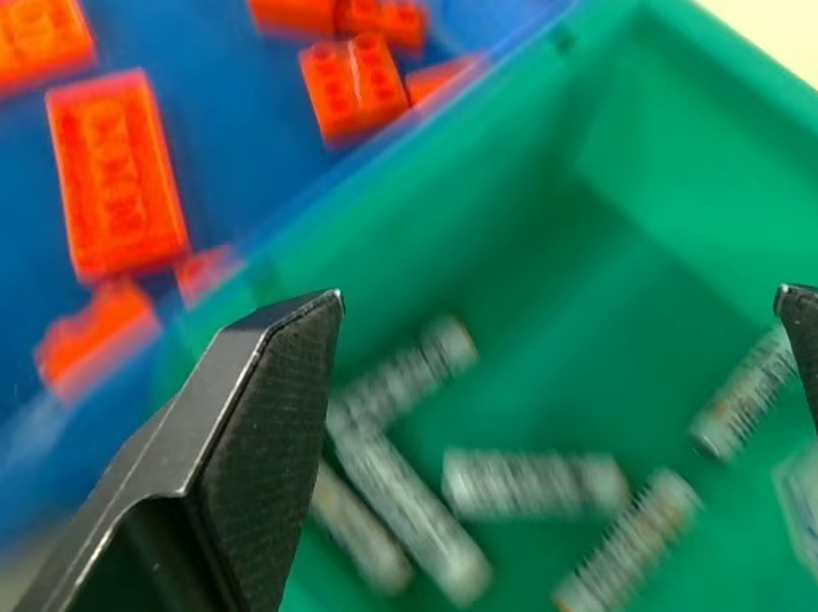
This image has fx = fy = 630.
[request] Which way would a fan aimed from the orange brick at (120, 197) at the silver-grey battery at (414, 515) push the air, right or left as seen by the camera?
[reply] right
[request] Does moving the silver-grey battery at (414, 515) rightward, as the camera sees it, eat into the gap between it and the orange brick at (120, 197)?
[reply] no
